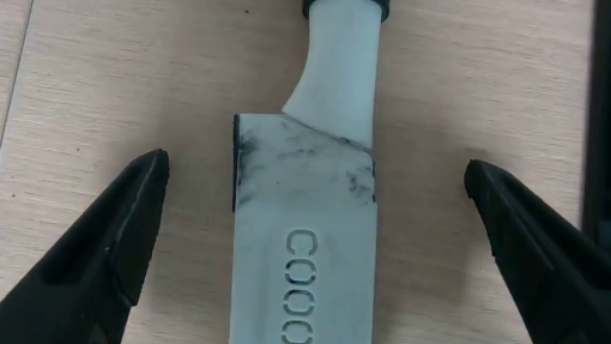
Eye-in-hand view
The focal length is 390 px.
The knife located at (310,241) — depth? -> 11.2 centimeters.
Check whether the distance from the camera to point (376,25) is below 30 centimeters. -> Yes.
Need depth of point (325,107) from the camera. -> 12.1 centimeters.
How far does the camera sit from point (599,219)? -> 13.5 centimeters.
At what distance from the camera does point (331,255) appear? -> 11.2 centimeters.
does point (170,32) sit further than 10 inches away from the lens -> No.
